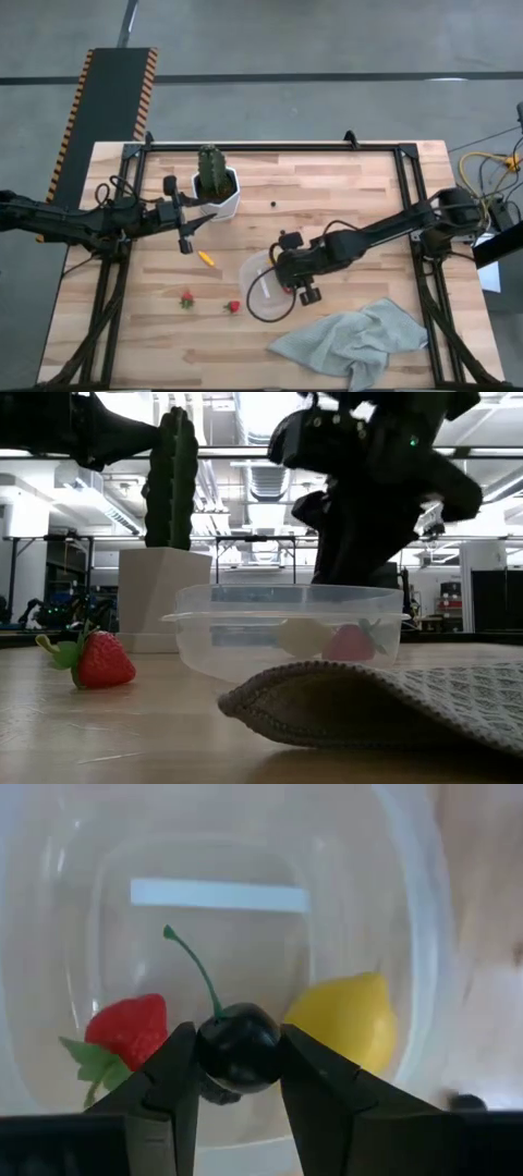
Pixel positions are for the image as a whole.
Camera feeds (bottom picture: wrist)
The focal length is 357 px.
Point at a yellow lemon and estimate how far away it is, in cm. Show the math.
Position in the image: (345, 1029)
Endpoints: (313, 986), (396, 1034)
Size in the image = √((396 - 313)² + (1034 - 986)²) = 96 px
Physical size ≈ 3.6 cm
Distance = focal length × physical size / size in the image = 357 × 3.6 / 96 = 13.4 cm
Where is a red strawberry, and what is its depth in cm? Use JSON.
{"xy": [128, 1029], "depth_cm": 12.3}
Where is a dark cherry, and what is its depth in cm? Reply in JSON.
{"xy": [236, 1045], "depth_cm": 9.3}
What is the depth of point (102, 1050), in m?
0.12
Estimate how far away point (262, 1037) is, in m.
0.09
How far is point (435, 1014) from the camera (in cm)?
19.1
